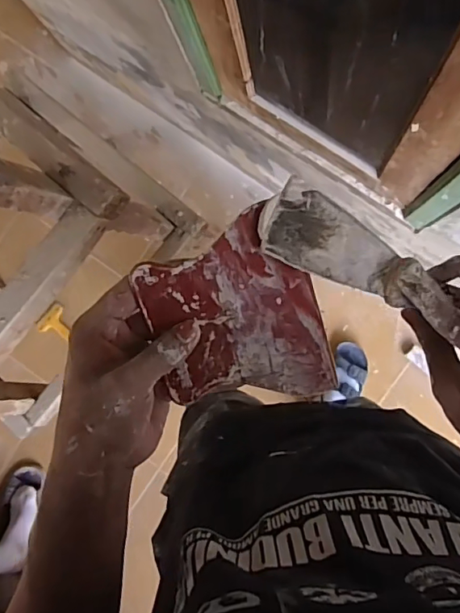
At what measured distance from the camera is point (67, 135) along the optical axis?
3.334 ft

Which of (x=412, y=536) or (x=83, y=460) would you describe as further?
(x=412, y=536)

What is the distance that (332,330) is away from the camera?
4.634ft

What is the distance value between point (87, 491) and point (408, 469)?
286 mm

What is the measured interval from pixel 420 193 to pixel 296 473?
1.722 ft

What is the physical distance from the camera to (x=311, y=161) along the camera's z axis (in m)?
0.94

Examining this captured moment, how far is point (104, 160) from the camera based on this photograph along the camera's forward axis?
1.02 m

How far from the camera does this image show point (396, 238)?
41.53 inches

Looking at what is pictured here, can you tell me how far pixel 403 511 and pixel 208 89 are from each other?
81.0cm

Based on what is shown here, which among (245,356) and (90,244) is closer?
(245,356)

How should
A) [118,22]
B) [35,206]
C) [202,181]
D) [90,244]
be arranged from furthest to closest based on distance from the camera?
[202,181]
[118,22]
[90,244]
[35,206]

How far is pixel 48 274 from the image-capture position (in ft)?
2.27

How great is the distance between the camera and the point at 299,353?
32.0cm

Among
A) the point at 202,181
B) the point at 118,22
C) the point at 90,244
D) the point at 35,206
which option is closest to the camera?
the point at 35,206

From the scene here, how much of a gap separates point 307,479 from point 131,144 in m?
1.29

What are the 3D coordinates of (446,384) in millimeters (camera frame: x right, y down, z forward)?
(138, 50, 324)

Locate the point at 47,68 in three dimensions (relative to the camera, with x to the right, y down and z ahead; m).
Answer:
(-0.539, -0.700, 1.518)

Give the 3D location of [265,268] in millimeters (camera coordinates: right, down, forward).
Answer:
(21, -23, 312)

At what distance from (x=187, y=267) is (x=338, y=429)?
28.3 cm

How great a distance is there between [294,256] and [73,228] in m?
0.46

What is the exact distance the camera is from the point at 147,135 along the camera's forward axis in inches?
58.27

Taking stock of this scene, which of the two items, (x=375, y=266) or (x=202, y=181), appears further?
(x=202, y=181)

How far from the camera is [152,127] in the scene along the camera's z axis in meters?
1.47
